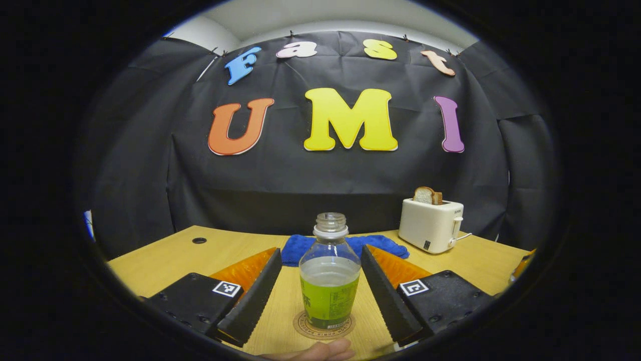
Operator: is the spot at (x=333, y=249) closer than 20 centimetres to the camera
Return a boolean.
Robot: True
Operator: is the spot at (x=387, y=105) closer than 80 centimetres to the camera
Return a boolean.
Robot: True
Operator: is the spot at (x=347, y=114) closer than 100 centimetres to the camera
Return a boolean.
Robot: True
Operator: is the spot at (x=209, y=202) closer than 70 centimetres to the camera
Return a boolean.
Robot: True
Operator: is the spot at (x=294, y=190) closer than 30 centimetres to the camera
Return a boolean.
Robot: False
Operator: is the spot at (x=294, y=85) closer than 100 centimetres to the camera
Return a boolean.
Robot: True
